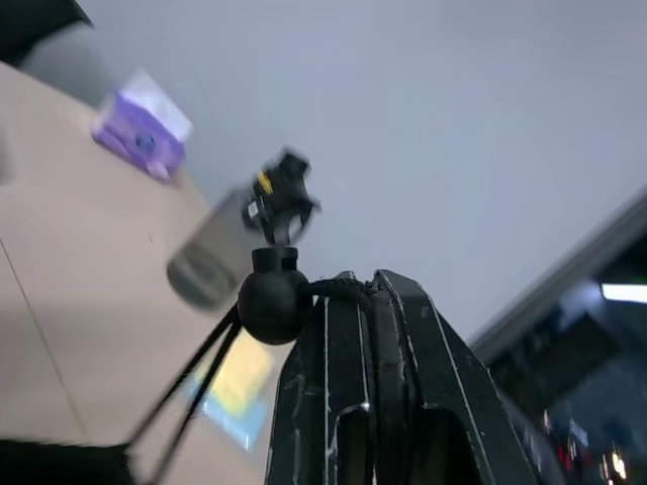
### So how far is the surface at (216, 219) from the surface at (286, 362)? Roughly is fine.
About 16 inches

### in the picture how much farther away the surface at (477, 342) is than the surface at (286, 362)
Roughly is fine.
About 27 inches

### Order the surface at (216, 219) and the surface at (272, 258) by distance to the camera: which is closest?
The surface at (272, 258)

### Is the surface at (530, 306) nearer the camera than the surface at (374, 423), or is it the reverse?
The surface at (374, 423)

